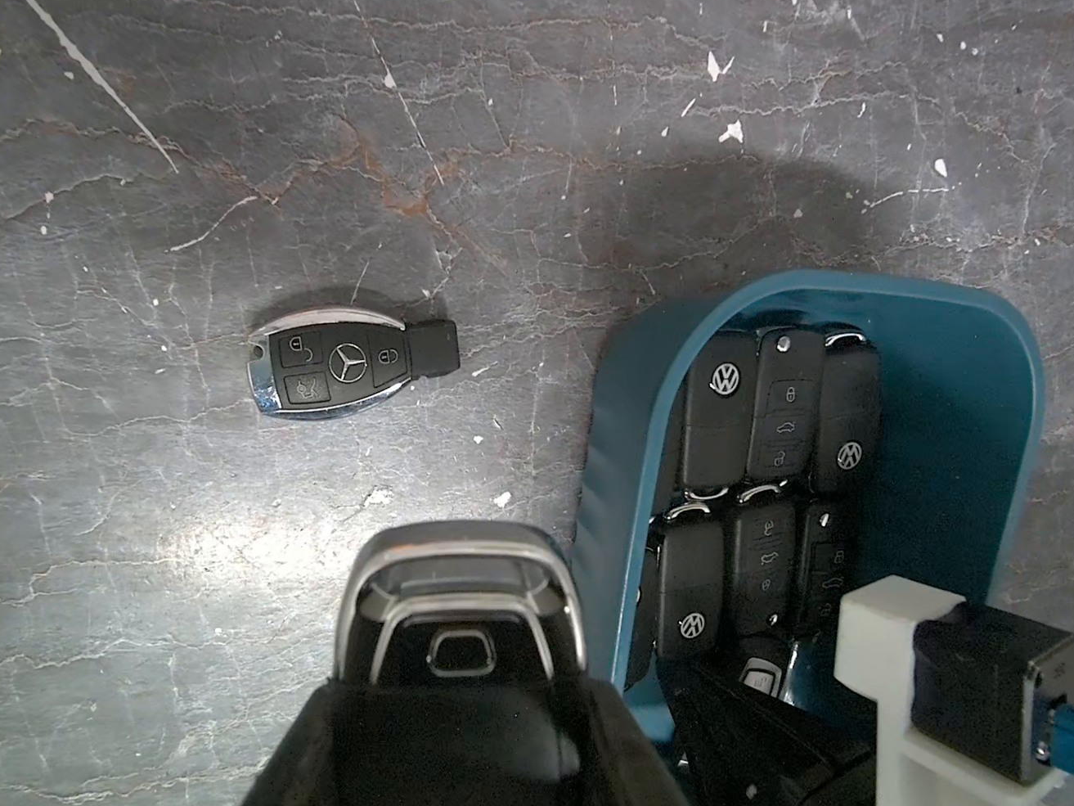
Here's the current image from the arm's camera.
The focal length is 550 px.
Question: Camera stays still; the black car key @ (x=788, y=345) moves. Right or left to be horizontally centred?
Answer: Left

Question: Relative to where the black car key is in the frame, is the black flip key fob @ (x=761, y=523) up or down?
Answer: Down

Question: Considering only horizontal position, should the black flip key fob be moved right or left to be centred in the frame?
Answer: Left

